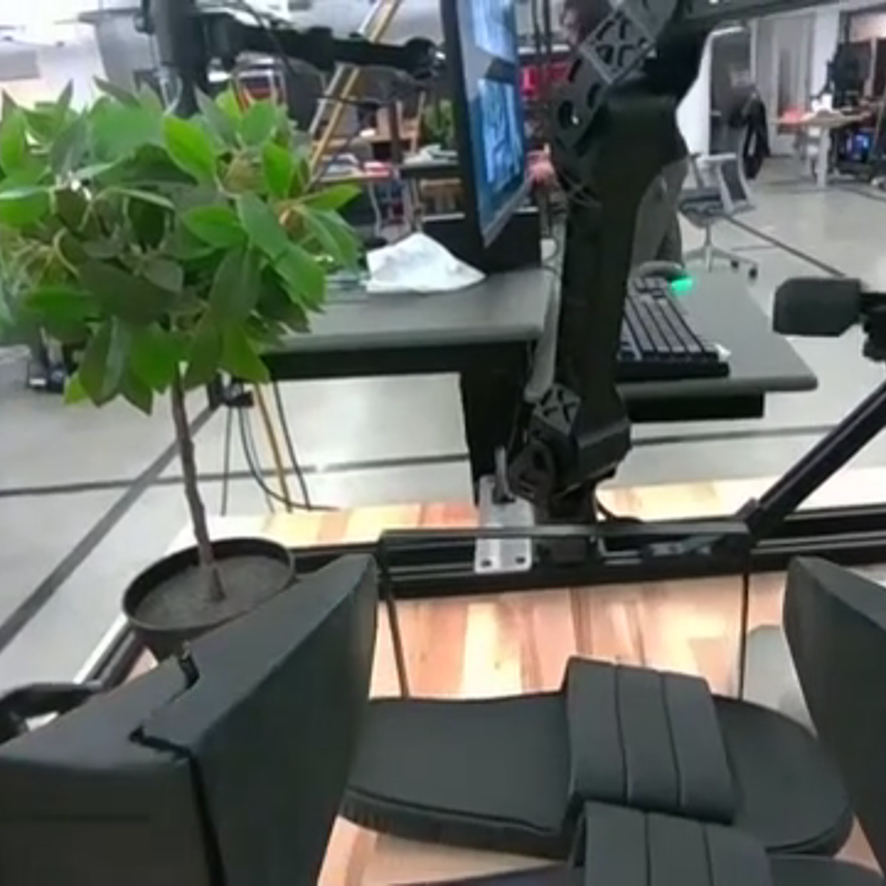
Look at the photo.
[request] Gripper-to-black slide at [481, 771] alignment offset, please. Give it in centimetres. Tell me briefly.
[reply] 2.7cm to the left and 24.4cm down, then it's aligned.
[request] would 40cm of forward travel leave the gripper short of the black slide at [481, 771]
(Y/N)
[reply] N
